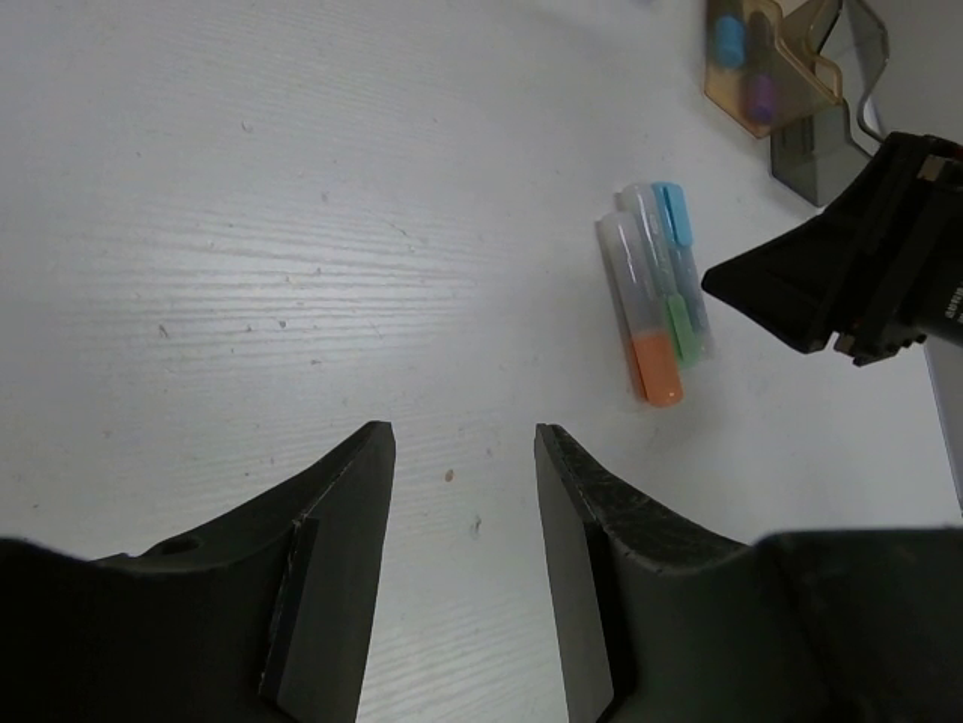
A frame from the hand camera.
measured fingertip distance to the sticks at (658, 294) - 23.7 cm
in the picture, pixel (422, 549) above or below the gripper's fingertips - below
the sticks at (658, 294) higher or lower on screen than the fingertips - higher
